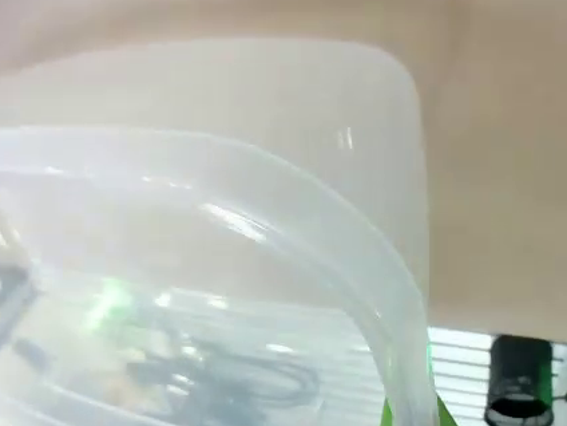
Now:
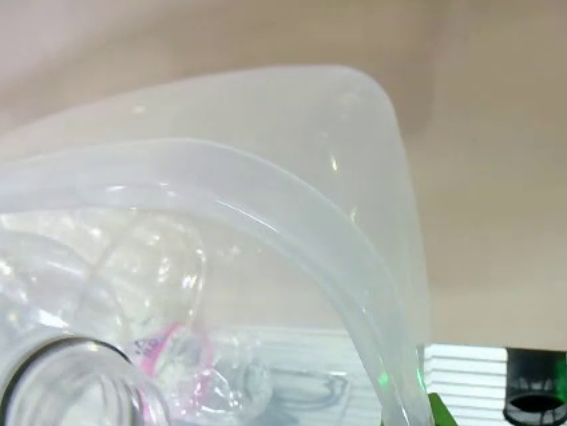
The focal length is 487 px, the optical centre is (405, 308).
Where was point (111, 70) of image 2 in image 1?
[123, 3]
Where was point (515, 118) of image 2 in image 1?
[526, 76]
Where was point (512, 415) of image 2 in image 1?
[493, 419]
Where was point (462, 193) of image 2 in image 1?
[465, 153]
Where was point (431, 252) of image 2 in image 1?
[427, 217]
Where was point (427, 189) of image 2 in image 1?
[429, 146]
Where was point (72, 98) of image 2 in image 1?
[79, 32]
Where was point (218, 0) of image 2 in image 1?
out of view
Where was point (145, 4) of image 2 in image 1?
out of view
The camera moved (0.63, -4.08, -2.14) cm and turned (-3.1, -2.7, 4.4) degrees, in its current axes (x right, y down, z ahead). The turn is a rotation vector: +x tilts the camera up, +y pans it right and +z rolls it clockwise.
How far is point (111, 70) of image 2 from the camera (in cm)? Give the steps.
Match in image 1: (123, 3)
Lens distortion: too large to triangulate
Depth: about 26.1 cm
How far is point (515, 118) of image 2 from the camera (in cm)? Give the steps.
Match in image 1: (526, 76)
Lens distortion: too large to triangulate
Depth: about 25.6 cm
